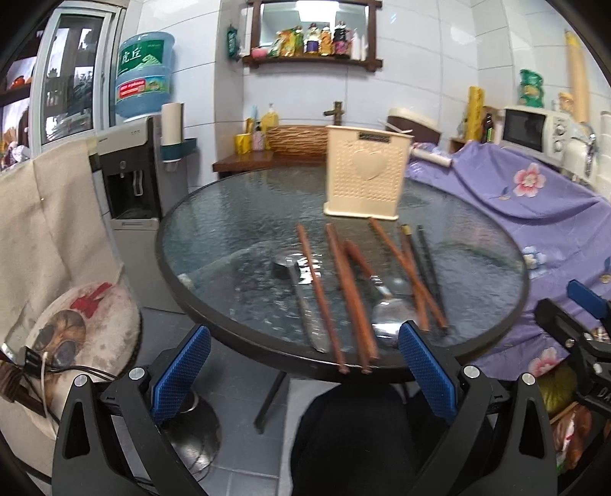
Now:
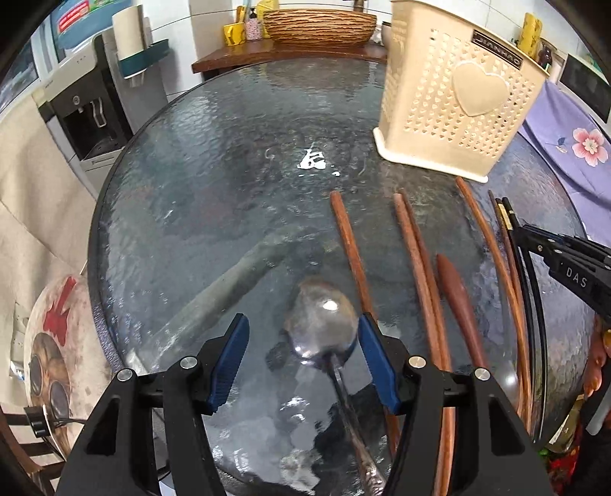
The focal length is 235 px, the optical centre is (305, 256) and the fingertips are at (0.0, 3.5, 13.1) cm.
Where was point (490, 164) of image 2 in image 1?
[392, 206]
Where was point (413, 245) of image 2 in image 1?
[332, 239]
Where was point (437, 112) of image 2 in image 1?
[349, 182]
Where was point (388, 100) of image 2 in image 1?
[327, 183]
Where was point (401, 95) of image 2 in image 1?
[329, 177]
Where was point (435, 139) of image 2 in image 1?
[352, 198]
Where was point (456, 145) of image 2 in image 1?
[366, 199]
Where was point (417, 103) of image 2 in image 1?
[337, 180]
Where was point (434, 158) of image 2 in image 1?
[355, 210]
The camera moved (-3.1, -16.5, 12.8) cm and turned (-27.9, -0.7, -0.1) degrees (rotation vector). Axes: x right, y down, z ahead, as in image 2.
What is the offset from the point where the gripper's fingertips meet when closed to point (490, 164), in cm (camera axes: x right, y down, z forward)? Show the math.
In image 1: (392, 206)
Lens distortion: too large to triangulate
Estimated depth: about 17.3 cm
Right of the camera: about 19.4 cm
Down from the camera: about -9.6 cm
From the fingertips = (right, down, depth) - fingertips = (19.4, -9.6, 17.3) - (0.0, 3.5, 13.1) = (19.4, -13.1, 4.2) cm
Between the fingers? no
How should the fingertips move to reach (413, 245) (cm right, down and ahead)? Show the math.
In image 1: (332, 239)
Lens distortion: small
With the camera's turn undone = (332, 239) rotated by (27.9, 0.7, 0.1) degrees = (340, 109)
Parallax in y = 109 - 245 = -136 px
Pixels from centre = 109 - 256 = -147 px
Depth = (focal length * move down - pixels from centre * move ahead) / parallax = (235 * (-16.5) - (-147) * 12.8) / (-136) = (-3877.5 - (-1881.6)) / (-136) = -1995.9 / (-136) = 14.7 cm
Right of the camera: about 7.3 cm
Down from the camera: about -0.8 cm
From the fingertips = (right, down, depth) - fingertips = (7.3, -0.8, 14.7) - (0.0, 3.5, 13.1) = (7.3, -4.3, 1.6) cm
Between the fingers? no
